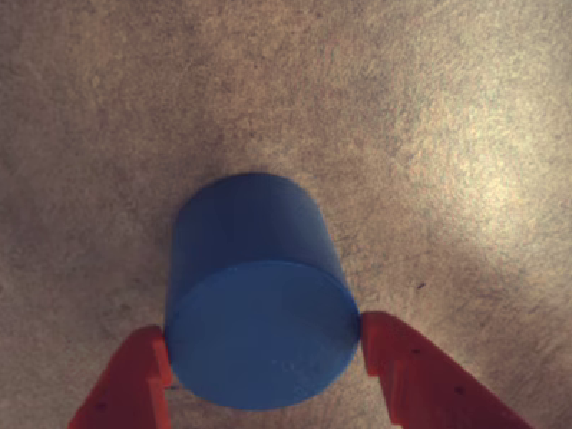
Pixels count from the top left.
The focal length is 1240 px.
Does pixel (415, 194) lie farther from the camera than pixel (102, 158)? yep
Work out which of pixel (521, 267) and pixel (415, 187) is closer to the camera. pixel (415, 187)
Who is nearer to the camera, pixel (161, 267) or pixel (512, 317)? pixel (161, 267)
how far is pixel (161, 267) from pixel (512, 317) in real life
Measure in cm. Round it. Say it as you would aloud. ten centimetres
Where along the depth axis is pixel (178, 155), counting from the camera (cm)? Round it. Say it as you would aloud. seventeen centimetres
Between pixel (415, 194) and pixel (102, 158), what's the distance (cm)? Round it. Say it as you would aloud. six centimetres
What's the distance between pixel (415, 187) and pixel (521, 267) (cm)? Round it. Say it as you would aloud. five centimetres
